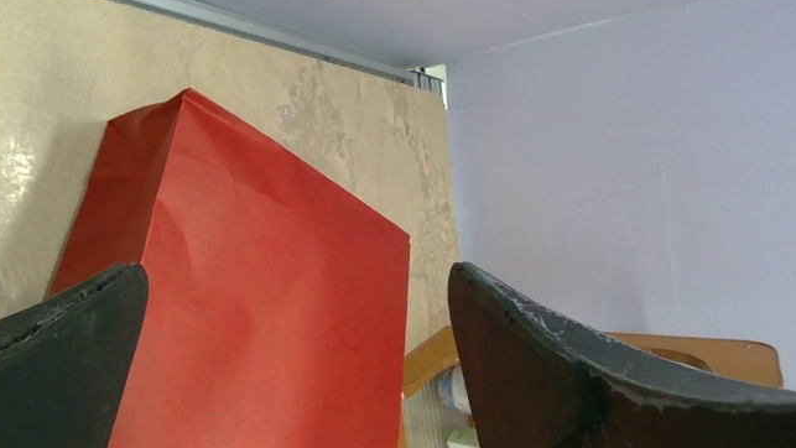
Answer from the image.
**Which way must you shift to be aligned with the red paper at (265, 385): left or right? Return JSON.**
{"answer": "left"}

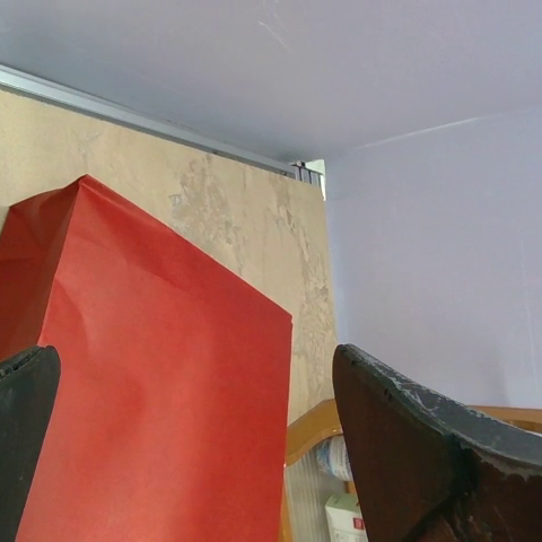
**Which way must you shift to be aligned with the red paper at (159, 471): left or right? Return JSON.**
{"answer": "left"}

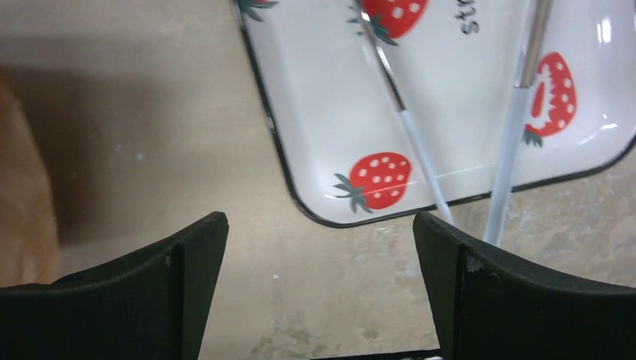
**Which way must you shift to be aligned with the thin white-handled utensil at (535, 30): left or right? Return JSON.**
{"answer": "right"}

